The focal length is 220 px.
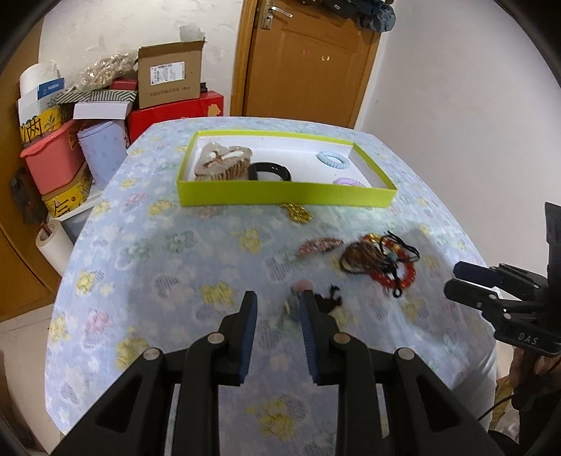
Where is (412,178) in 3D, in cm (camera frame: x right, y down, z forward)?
(28.8, -13.4, 38.3)

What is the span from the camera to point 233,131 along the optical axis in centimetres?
30.7

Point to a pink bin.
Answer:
(53, 161)

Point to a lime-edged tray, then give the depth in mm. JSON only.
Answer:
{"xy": [281, 198], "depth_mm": 238}

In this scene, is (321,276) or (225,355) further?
(321,276)

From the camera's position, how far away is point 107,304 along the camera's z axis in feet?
0.438

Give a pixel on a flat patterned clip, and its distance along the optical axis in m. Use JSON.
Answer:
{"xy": [321, 245], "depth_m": 0.209}

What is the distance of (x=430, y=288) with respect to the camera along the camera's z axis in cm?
19.5

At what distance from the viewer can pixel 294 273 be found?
18.6 centimetres

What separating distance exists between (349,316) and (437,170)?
4.336 ft

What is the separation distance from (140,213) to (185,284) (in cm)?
11.2

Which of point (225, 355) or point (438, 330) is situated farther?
point (438, 330)

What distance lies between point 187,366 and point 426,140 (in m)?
1.470

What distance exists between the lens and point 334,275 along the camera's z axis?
19.1cm

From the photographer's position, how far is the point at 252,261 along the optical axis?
18.8 cm

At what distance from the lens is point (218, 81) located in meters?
0.770

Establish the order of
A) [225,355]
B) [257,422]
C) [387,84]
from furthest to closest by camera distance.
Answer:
[387,84], [257,422], [225,355]

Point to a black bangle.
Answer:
(269,172)

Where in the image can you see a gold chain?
(299, 212)

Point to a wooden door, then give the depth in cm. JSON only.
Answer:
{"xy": [309, 60], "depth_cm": 82.8}

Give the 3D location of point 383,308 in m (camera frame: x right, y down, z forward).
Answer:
(0.097, 0.062, 0.173)

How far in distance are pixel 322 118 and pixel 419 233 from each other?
1202 mm

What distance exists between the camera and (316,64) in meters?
0.863
